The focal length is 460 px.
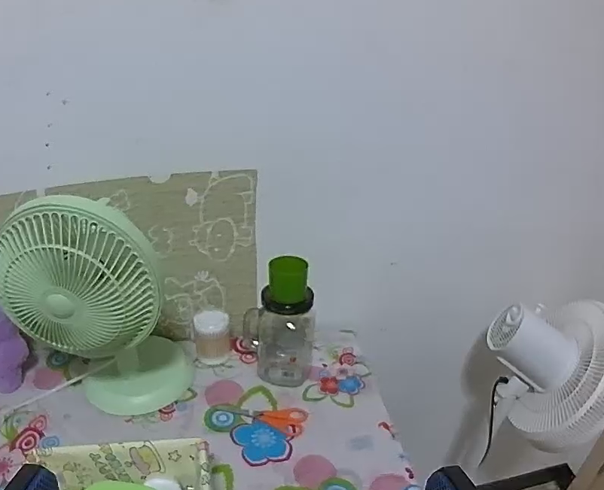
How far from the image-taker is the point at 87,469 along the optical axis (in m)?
0.413

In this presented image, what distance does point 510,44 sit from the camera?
0.659 m

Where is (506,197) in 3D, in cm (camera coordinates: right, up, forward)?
(36.6, 9.8, 77.6)

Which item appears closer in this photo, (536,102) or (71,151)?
(71,151)

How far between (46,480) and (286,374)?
0.572 m

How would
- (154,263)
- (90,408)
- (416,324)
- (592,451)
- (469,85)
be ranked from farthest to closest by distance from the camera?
(592,451), (416,324), (469,85), (90,408), (154,263)

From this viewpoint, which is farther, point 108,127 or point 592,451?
point 592,451

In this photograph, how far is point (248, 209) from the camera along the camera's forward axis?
695 mm

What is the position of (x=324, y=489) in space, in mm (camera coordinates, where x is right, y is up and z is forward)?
(33, -284, 491)

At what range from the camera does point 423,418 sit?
0.971m

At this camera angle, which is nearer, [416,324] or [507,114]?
[507,114]

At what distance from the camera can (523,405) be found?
74.6cm

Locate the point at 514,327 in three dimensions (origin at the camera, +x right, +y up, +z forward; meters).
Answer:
(0.357, -0.120, 0.712)

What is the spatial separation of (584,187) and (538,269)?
19.5cm

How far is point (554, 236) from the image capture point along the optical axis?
2.735ft

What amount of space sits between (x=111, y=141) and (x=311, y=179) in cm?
29.6

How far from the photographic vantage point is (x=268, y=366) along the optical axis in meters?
0.649

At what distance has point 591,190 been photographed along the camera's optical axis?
807 millimetres

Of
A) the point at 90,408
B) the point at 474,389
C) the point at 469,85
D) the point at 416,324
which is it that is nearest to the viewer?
the point at 90,408

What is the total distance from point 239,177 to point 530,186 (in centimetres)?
51.8

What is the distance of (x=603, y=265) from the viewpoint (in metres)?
0.897

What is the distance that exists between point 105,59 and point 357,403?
0.597 metres

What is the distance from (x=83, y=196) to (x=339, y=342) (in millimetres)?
471
